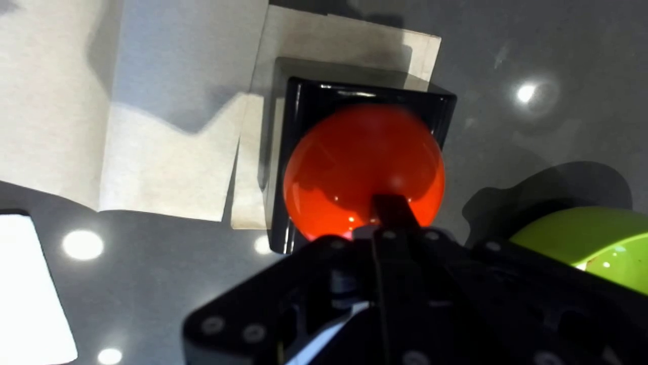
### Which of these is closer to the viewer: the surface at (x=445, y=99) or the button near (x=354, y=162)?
The button near (x=354, y=162).

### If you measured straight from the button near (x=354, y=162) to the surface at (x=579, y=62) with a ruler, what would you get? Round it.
24 cm.

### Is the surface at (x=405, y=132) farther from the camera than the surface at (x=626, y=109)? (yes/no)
No.

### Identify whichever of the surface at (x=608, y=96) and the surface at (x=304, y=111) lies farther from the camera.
The surface at (x=608, y=96).

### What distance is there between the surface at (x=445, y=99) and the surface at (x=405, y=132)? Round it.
4 cm.

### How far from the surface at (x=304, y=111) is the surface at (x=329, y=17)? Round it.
9 cm.

